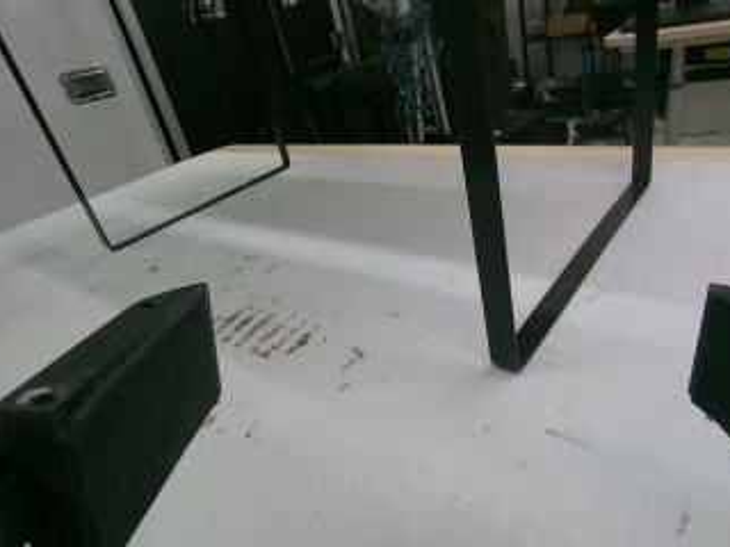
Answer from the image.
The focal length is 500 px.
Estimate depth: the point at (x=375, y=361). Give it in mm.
I'd say 218 millimeters.
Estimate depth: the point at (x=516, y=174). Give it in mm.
I'd say 376 millimeters.
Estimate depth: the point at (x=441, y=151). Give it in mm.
I'd say 472 millimeters.
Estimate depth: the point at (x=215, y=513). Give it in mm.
I'd say 169 millimeters.
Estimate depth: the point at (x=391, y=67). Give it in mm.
I'd say 2143 millimeters.
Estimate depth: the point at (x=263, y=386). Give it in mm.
I'd say 223 millimeters.
